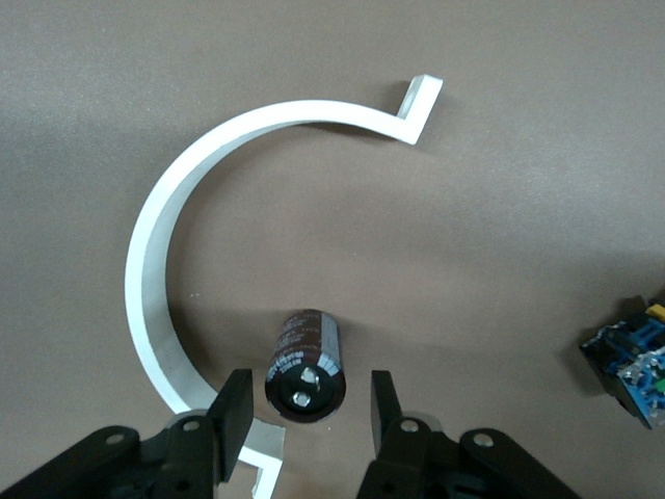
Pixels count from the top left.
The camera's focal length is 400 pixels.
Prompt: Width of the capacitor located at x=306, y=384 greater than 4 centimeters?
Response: no

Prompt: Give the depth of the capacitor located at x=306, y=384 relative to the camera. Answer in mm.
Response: 145 millimeters

